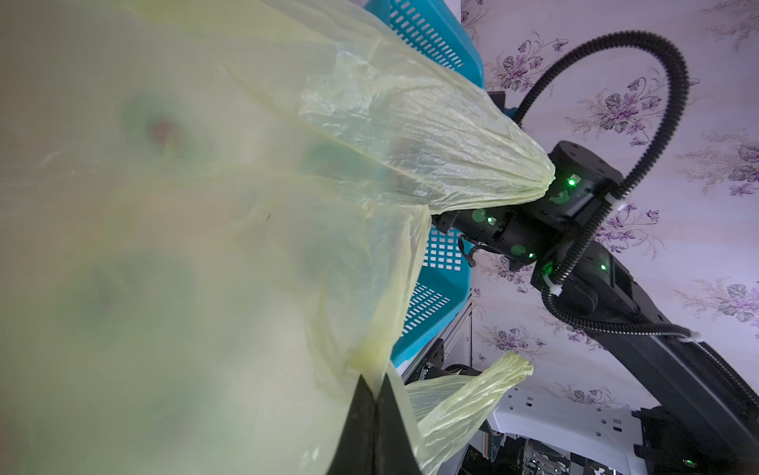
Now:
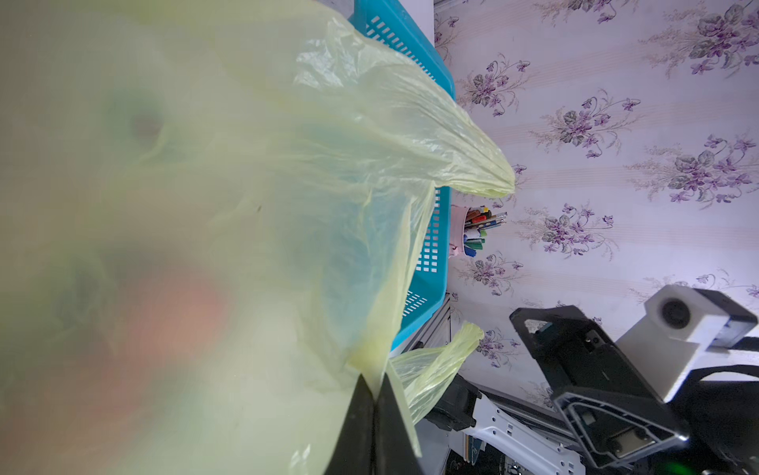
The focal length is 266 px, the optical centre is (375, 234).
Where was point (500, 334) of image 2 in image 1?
[524, 333]
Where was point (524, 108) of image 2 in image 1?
[560, 92]
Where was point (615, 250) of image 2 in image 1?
[660, 248]
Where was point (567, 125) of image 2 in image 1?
[609, 110]
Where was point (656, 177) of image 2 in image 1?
[714, 168]
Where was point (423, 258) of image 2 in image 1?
[446, 255]
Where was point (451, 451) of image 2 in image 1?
[469, 447]
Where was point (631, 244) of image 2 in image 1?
[679, 242]
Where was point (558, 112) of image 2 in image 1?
[599, 95]
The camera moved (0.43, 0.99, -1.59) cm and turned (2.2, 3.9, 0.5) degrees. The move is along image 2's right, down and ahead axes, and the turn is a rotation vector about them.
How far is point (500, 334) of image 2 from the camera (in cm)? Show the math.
In image 1: (524, 333)
Lens distortion: small
With the camera's turn undone = (524, 333) rotated by (-2.2, -3.9, -0.5) degrees = (504, 340)
Parallax in y = 340 - 334 = 6 px, too small to triangulate
Depth: about 78.3 cm
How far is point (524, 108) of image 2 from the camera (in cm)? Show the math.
In image 1: (560, 92)
Lens distortion: small, but non-square pixels can throw off triangulation
Depth: about 61.4 cm
